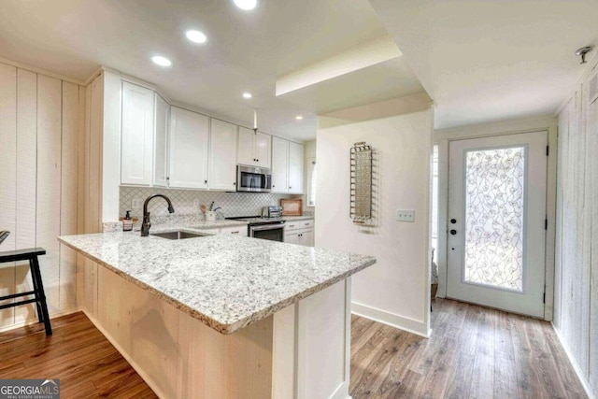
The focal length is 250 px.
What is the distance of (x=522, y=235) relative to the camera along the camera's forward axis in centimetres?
280

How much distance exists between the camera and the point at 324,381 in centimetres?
126

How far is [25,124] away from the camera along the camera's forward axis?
2336 millimetres

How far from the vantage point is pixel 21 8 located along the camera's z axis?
61.9 inches

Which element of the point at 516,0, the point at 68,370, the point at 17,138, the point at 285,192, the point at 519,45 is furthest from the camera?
the point at 285,192

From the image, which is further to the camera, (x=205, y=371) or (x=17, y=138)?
(x=17, y=138)

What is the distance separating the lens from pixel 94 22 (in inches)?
66.2

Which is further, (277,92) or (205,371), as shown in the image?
(277,92)

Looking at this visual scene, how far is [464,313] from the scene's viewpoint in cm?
279

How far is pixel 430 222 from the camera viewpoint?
7.50 ft

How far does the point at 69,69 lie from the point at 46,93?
1.19 feet

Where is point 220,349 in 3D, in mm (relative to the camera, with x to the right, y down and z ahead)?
(-339, 641, 1094)

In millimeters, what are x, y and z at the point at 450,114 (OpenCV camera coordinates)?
(1596, -894, 2680)

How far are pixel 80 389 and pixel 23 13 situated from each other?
95.3 inches

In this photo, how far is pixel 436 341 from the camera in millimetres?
2209

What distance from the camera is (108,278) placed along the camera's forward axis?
2020 millimetres

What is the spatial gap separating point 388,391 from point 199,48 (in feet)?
9.00

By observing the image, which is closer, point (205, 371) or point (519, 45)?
point (205, 371)

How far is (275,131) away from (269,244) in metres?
3.05

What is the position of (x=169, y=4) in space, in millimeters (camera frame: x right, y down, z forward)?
(-759, -1146, 1496)

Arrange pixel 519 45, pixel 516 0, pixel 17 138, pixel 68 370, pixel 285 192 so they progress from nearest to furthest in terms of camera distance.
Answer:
pixel 516 0
pixel 519 45
pixel 68 370
pixel 17 138
pixel 285 192

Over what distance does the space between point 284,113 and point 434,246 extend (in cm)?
268

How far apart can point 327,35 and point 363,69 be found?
14.1 inches
